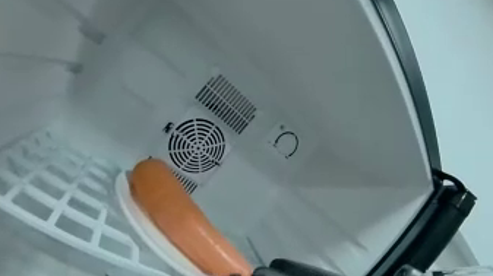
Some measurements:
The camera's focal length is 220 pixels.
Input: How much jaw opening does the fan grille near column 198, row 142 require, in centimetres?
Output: 8.4 centimetres
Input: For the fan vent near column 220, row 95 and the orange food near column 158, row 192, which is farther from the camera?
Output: the fan vent
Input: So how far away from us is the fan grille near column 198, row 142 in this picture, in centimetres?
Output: 31.7 centimetres
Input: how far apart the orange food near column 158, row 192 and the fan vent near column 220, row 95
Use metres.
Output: 0.163 metres
